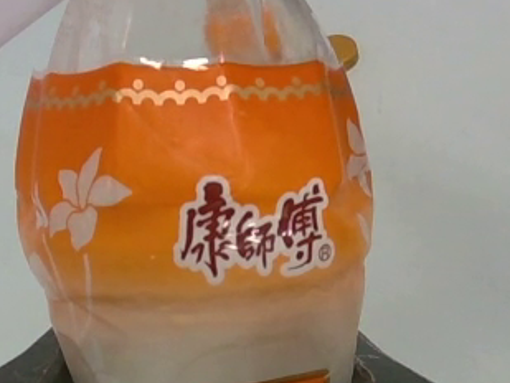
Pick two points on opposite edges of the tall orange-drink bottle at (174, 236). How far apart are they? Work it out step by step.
True size ≈ 5.1 cm
Edge pixels: (22, 236), (368, 236)
Apparent size = 368 - 22 = 346 px
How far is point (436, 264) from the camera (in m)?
0.451
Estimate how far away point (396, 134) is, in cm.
52.3
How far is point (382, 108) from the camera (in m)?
0.542
